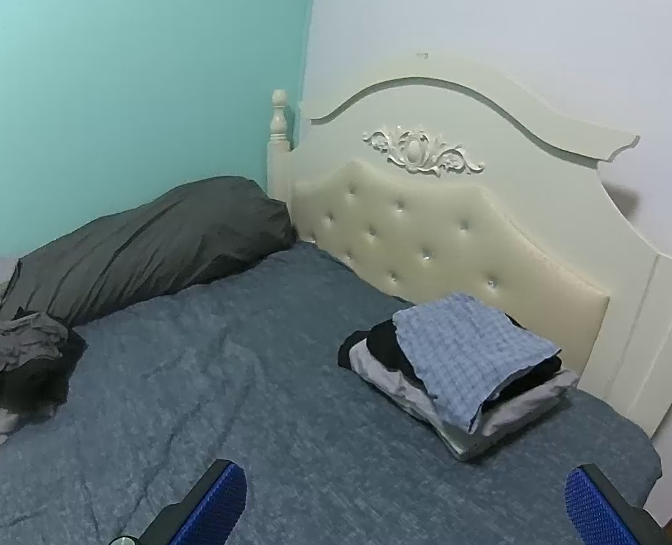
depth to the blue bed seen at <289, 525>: 45.7cm
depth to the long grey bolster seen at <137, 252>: 103.0cm
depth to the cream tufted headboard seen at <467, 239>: 82.4cm
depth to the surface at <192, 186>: 123.9cm
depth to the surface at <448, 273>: 89.0cm
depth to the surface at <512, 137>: 69.3cm
